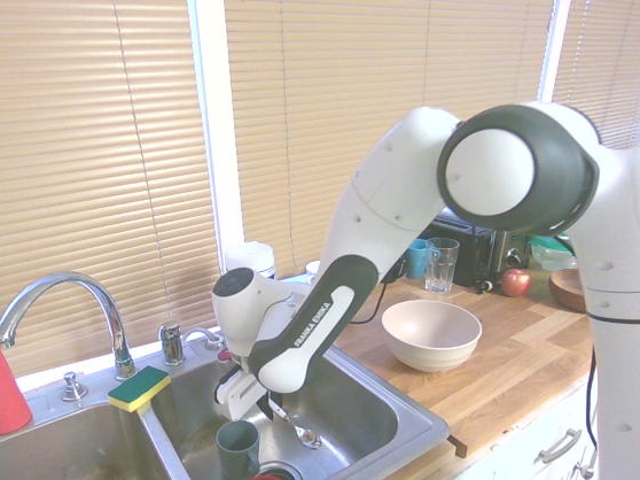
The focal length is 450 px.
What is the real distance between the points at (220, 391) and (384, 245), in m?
0.391
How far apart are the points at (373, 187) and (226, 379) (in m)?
0.422
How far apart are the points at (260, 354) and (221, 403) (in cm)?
20.1
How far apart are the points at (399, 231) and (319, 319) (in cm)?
14.5
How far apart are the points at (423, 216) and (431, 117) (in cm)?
10.3
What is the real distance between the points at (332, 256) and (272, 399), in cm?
44.0
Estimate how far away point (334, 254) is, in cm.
54.0
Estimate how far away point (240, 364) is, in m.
0.768
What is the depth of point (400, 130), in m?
0.468
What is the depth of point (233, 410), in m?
0.778
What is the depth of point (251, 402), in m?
0.812
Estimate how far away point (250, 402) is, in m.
0.809
